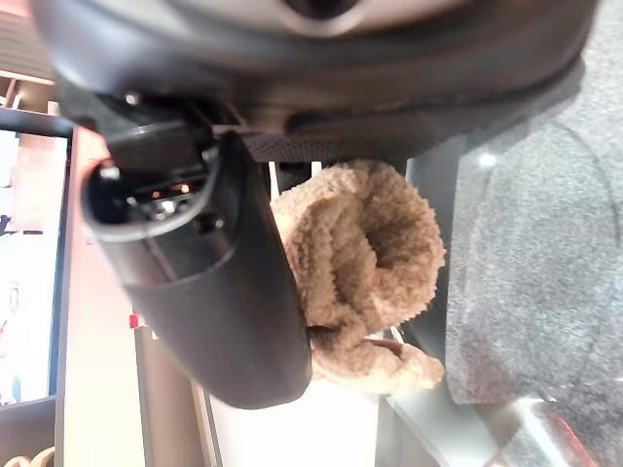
Estimate how far from the lens the surface at (202, 340) is. [cm]
~7.7 cm.

I need to know if the surface at (585, 360) is closer than 36 cm to the camera. Reply YES or NO.
YES.

How far is the surface at (202, 150) from me, looking through this camera? [cm]
~6.2 cm.

Which is more close to camera, the surface at (593, 417) or the surface at (370, 90)?
The surface at (370, 90).

What depth would a depth sensor at the camera report for the surface at (57, 35)? [cm]
~4.6 cm.

I want to know how far the surface at (57, 35) is from the surface at (593, 417). [cm]
~30.0 cm.

